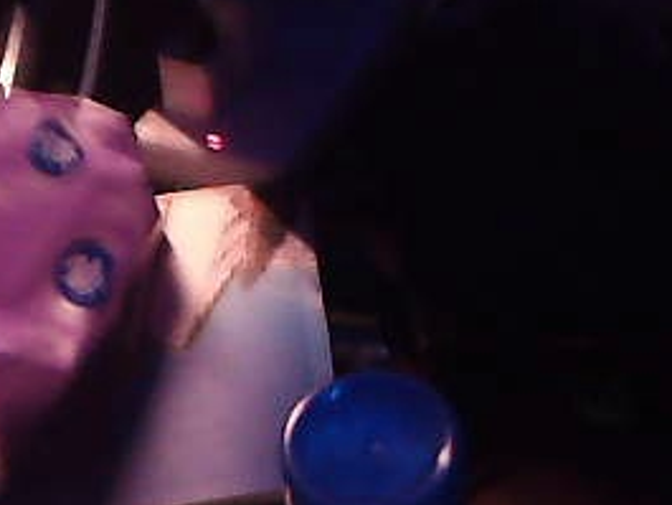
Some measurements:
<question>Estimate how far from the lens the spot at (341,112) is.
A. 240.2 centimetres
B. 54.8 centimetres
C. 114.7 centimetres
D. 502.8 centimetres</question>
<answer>B</answer>
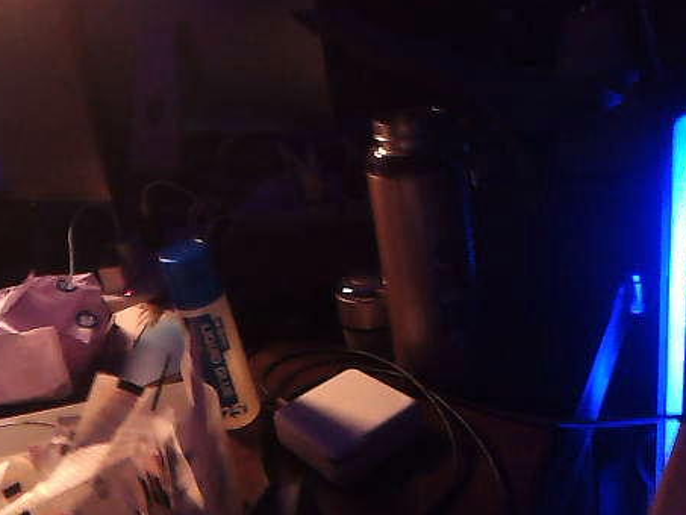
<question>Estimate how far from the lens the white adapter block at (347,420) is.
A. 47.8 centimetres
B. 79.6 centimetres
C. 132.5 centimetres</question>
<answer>A</answer>
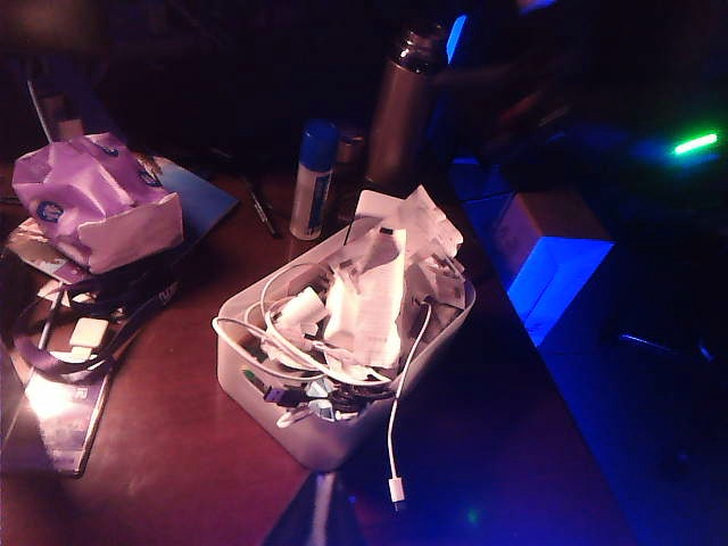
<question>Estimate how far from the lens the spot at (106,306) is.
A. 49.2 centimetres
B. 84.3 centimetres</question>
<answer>A</answer>
